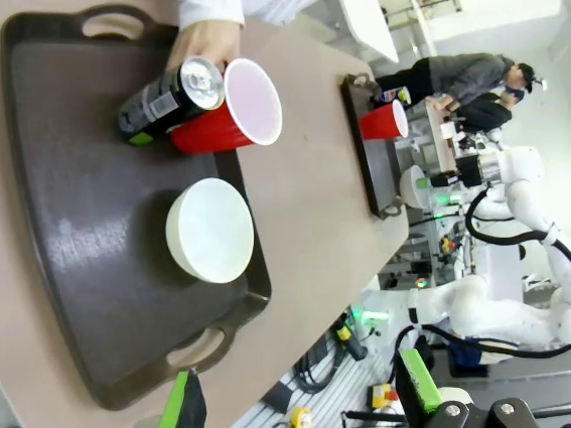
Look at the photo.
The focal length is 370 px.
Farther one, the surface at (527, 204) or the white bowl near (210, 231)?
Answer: surface at (527, 204)
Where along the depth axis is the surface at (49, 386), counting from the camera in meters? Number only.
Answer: 0.247
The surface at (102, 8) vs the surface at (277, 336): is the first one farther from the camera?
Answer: no
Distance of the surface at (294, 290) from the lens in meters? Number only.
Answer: 0.589
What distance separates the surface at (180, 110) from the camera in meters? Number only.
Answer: 0.309
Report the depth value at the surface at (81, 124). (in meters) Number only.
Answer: 0.315
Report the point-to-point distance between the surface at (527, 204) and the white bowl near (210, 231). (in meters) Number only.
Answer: 0.786
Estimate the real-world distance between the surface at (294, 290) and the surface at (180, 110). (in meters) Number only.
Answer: 0.370
